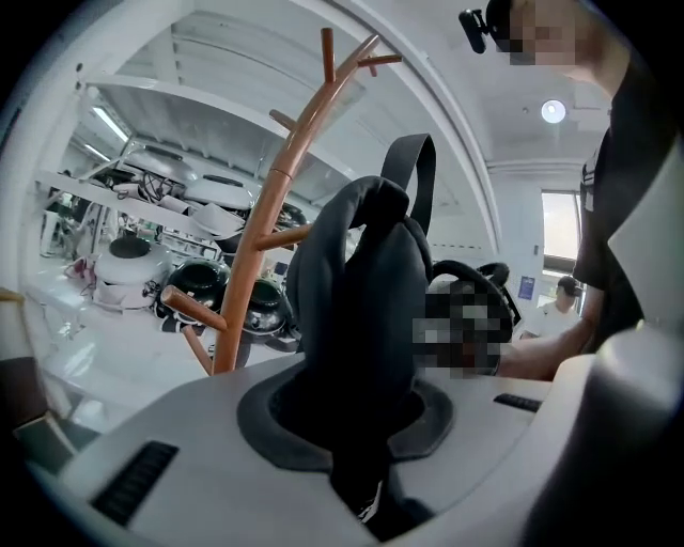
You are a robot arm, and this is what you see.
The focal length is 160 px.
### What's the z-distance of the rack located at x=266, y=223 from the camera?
Roughly 179 millimetres.

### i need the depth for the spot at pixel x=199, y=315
Roughly 139 millimetres.

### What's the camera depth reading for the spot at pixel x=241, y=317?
Roughly 182 millimetres.

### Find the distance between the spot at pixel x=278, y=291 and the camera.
Roughly 820 millimetres.

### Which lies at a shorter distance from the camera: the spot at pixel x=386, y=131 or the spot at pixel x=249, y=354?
The spot at pixel x=249, y=354.

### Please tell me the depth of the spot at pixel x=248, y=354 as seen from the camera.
Roughly 553 millimetres.

